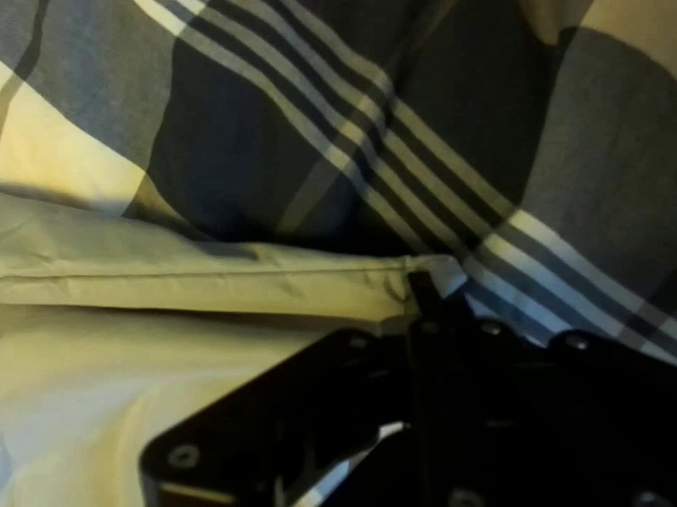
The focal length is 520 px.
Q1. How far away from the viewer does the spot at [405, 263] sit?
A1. 17.7 cm

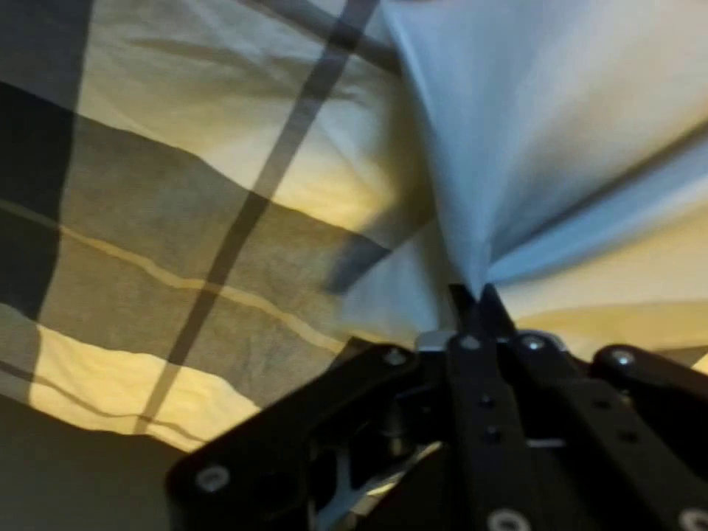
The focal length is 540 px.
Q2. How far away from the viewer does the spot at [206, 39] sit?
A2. 19.6 cm

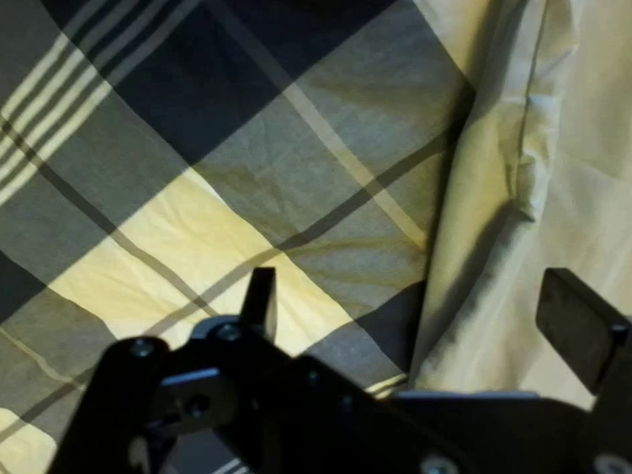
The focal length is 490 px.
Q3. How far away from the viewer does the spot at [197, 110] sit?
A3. 28.3 cm

